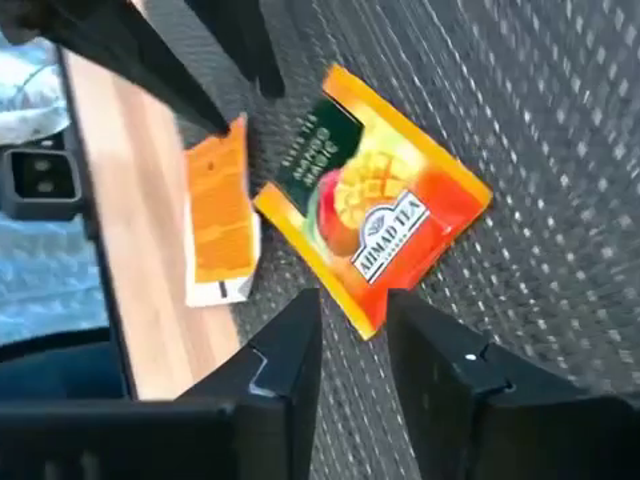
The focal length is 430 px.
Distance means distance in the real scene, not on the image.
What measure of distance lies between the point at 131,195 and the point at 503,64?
0.24 m

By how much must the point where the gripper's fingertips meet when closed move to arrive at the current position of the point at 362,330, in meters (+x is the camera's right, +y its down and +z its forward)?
(0.004, 0.013, 0.043)

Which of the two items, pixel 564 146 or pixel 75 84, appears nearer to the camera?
pixel 564 146

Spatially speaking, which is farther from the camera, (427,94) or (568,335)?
(427,94)

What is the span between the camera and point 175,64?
141 mm

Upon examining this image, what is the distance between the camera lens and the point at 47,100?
246.5cm

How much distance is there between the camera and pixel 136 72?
136 millimetres

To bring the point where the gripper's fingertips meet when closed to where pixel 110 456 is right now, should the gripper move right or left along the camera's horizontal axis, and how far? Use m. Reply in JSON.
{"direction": "left", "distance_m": 0.027}

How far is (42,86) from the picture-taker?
2.46 metres

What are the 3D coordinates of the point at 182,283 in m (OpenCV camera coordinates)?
(-0.077, 0.024, 0.243)

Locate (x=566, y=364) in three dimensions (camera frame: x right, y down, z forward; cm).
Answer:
(6.5, 3.3, 11.5)

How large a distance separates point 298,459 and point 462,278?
85 mm

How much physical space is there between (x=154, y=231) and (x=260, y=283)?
102 mm

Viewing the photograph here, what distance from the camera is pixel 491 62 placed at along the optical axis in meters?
0.13

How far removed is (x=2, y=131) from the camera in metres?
2.26

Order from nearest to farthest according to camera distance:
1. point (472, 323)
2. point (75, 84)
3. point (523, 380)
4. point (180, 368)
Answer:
point (523, 380) < point (472, 323) < point (180, 368) < point (75, 84)

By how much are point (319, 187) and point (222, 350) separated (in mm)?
105

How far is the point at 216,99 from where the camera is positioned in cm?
21.7

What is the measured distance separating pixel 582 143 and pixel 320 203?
0.09 metres

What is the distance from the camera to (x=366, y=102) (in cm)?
15.2

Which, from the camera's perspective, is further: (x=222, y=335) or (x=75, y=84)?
(x=75, y=84)

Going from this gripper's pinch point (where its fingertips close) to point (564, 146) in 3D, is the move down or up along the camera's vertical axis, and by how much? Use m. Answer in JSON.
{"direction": "up", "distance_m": 0.043}

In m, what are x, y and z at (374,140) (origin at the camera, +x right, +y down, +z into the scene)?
(0.018, -0.034, 0.149)

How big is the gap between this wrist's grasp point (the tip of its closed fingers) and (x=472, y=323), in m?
0.04

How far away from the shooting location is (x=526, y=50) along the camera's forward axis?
0.12 metres

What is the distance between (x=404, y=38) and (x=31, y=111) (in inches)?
111.62

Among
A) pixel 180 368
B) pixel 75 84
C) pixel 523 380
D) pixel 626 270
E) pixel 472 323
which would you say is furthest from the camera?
pixel 75 84
